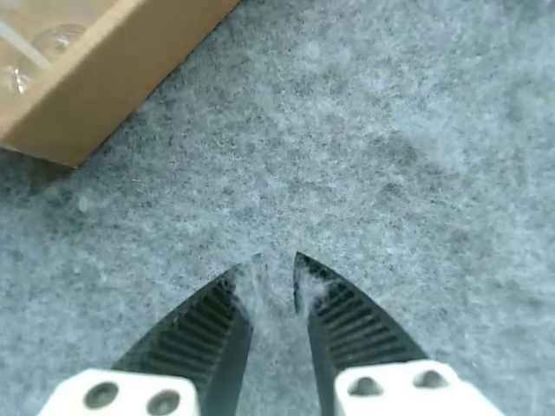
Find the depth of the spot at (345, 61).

14.4 centimeters

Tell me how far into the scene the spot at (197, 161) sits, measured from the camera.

14.2 centimeters

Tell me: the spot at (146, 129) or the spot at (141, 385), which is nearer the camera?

The spot at (141, 385)

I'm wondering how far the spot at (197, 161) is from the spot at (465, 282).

10.3 centimeters

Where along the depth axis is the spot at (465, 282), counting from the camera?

13.6 centimeters

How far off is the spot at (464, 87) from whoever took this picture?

14.1 centimeters

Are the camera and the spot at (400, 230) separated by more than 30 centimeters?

No

